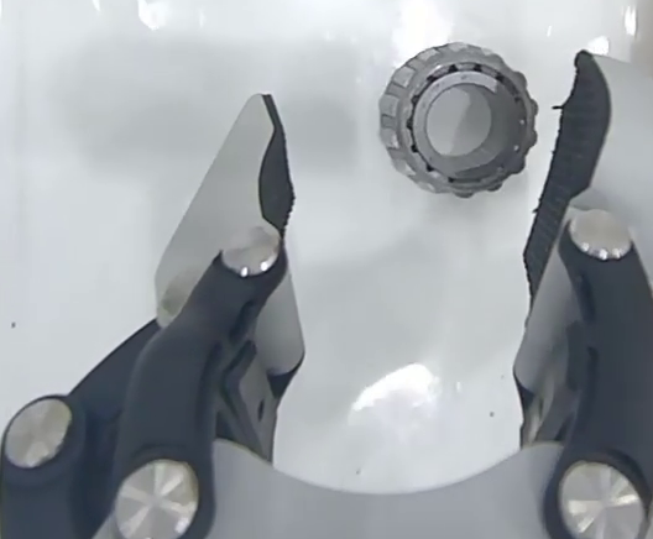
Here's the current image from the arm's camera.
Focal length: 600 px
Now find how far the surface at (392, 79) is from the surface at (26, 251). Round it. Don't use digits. Eleven centimetres
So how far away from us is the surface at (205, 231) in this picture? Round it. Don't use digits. Ten centimetres
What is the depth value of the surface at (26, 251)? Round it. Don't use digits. Seventeen centimetres
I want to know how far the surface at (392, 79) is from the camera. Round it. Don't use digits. Thirteen centimetres
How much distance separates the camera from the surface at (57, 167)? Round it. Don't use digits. Sixteen centimetres
